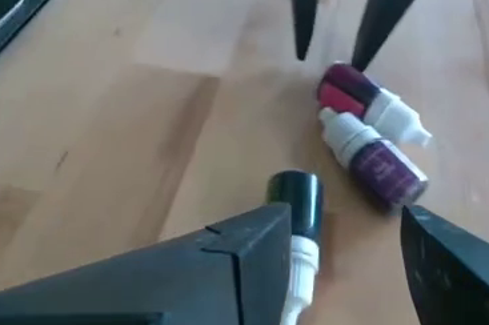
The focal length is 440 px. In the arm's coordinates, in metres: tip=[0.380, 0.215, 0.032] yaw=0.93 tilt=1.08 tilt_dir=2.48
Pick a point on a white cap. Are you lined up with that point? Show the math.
White cap: at (304, 247)
Where the gripper would land, going straight down: (336, 286)
Gap right in the picture: about -0.011 m
Gap up in the picture: about 0.005 m
Picture right, in the arm's axes = (cos(yaw), sin(yaw)) = (cos(0.93), sin(0.93)) = (0.598, 0.802)
Picture up, in the arm's axes = (-sin(yaw), cos(yaw)) = (-0.802, 0.598)
Move = gap right * picture right + gap up * picture up = -0.011 * (0.598, 0.802) + 0.005 * (-0.802, 0.598) = (-0.011, -0.006) m
New position = tip + move = (0.380, 0.215) + (-0.011, -0.006) = (0.369, 0.209) m
Distance to move = sqrt((-0.011)^2 + (-0.006)^2) = 0.013 m
Lined up (within 0.02 m)? 0.013 < 0.02, so yes
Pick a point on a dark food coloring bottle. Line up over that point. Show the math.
Dark food coloring bottle: at (369, 155)
Where the gripper would land, going straight down: (336, 286)
Gap right in the picture: about 0.012 m
Gap up in the picture: about 0.041 m
Picture right, in the arm's axes = (cos(yaw), sin(yaw)) = (cos(0.93), sin(0.93)) = (0.598, 0.802)
Picture up, in the arm's axes = (-sin(yaw), cos(yaw)) = (-0.802, 0.598)
Move = gap right * picture right + gap up * picture up = 0.012 * (0.598, 0.802) + 0.041 * (-0.802, 0.598) = (-0.026, 0.034) m
New position = tip + move = (0.380, 0.215) + (-0.026, 0.034) = (0.354, 0.249) m
Distance to move = sqrt((-0.026)^2 + 0.034^2) = 0.043 m
Lined up before the move (within 0.02 m)? 0.043 >= 0.02, so no
